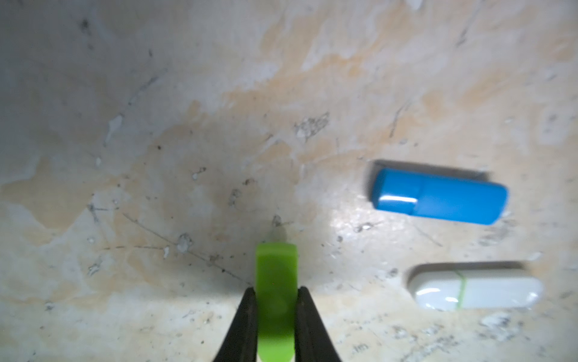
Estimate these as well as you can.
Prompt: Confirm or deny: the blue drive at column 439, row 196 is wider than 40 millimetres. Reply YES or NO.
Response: NO

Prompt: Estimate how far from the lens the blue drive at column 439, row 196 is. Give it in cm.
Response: 8.1 centimetres

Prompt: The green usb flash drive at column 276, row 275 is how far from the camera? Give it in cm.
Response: 7.8 centimetres

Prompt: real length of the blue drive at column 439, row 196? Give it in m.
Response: 0.053 metres

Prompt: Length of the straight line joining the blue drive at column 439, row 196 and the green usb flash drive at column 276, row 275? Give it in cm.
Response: 7.1 centimetres

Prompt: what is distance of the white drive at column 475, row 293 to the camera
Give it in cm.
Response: 9.5 centimetres

